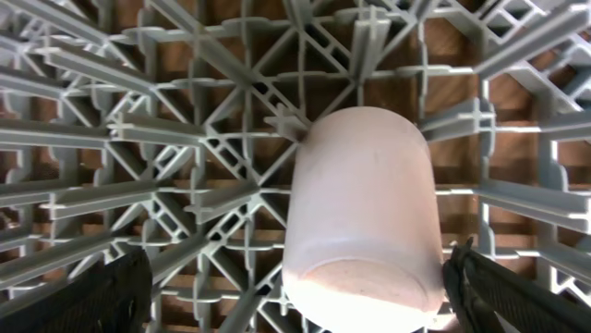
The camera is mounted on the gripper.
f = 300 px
Prompt: Guess how far pixel [373, 244] is from the lens. I need it in cm.
Response: It's 9.4cm away.

Prompt: In this photo, does pixel [101, 180] lie less than 9cm from the point the shot was taken from?
Response: no

Prompt: Distance from camera to pixel [407, 229]: does it exceed 20cm?
Response: no

Prompt: What's the depth to pixel [192, 272]? I need it in cm.
Response: It's 22.4cm away.

Prompt: checking depth order, pixel [115, 95] or pixel [462, 106] nearer the camera?
Response: Pixel [462, 106] is closer to the camera.

Prompt: Compute the depth of pixel [160, 235] in camera coordinates. I need it in cm.
Response: About 21.8cm.

Prompt: Give the 3D distance separating pixel [192, 272] and pixel [373, 244]. I need it in cm.
Response: Best guess: 17.4cm.

